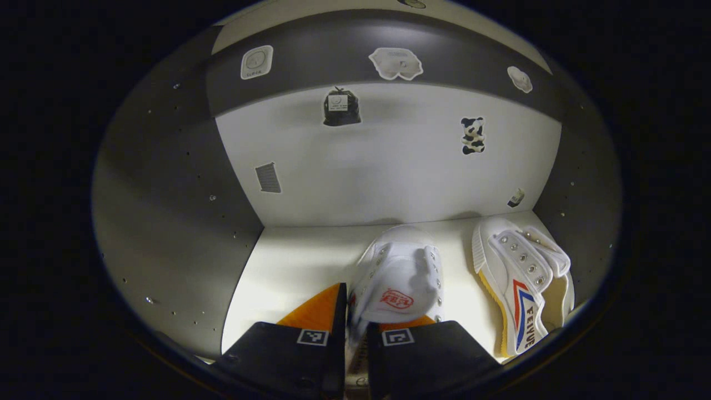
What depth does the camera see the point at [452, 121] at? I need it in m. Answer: The depth is 0.141 m.
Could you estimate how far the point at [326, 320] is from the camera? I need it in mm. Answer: Close to 77 mm.
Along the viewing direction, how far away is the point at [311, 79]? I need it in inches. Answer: Its depth is about 4.8 in.
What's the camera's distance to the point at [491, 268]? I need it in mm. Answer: I'd estimate 134 mm.
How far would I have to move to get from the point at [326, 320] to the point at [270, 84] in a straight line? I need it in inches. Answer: Estimated: 8.7 in.
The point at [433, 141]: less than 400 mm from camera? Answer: yes
